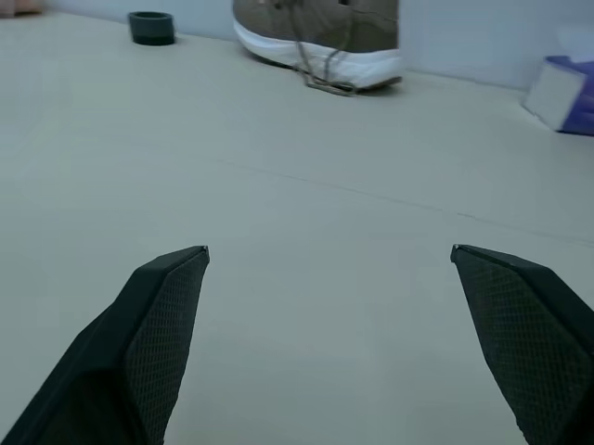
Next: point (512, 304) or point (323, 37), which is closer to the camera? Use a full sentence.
For point (512, 304) versus point (323, 37), closer to the camera is point (512, 304).
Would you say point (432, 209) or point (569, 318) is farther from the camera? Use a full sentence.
Depth comparison of point (432, 209) and point (569, 318): the farther is point (432, 209).
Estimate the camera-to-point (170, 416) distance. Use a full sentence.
Measured from the camera, point (170, 416) is 73 millimetres away.
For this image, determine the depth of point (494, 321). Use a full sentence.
The depth of point (494, 321) is 83 millimetres.
